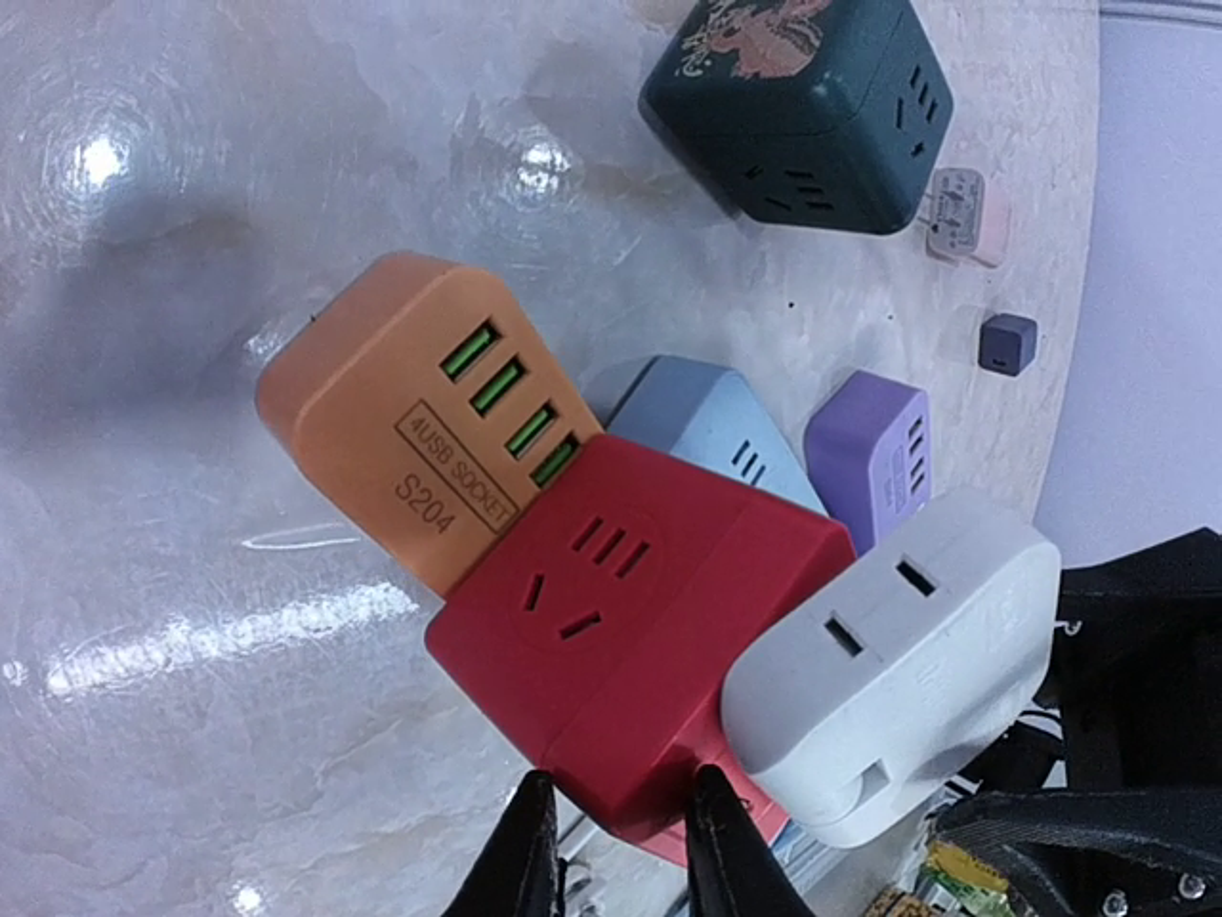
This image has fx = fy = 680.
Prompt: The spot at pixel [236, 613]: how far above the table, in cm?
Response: 0.0

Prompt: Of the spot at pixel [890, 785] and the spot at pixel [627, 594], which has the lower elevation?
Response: spot at pixel [627, 594]

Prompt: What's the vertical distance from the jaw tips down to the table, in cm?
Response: 8.5

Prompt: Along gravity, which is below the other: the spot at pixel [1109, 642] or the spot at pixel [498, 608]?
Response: spot at pixel [498, 608]

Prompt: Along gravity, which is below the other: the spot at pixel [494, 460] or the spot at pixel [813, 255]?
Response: spot at pixel [813, 255]

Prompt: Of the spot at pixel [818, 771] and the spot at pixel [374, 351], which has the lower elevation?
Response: spot at pixel [374, 351]

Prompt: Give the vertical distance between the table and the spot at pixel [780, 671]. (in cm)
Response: 9.7

